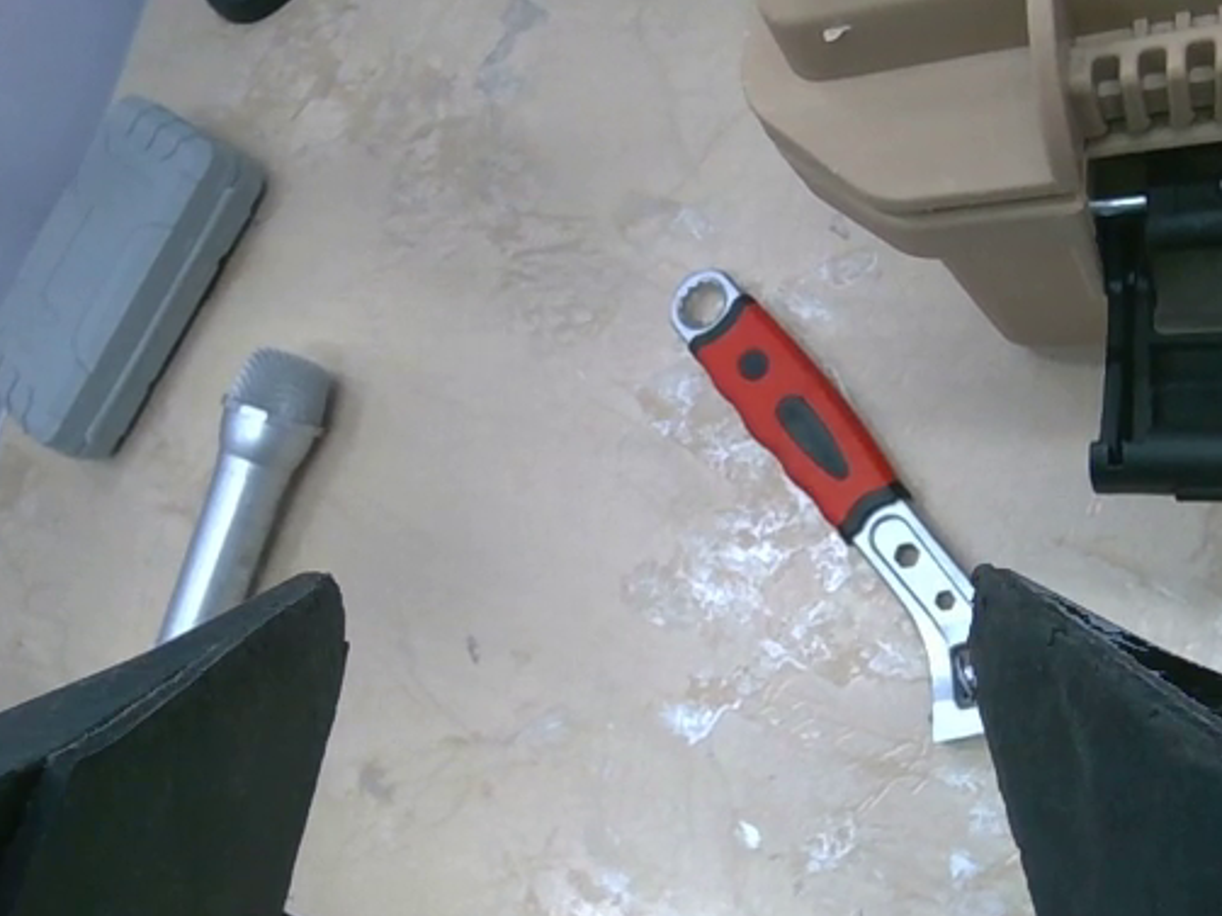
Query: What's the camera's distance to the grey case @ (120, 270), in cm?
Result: 59
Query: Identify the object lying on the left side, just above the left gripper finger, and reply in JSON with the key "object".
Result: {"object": "silver microphone"}
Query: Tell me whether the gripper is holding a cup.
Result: No, the gripper isn't holding a cup.
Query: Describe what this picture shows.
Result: Between two dark gripper fingers, a worn, stained tan surface holds a red-handled wrench, a silver microphone, a grey case and part of a tan plastic box with a black latch.
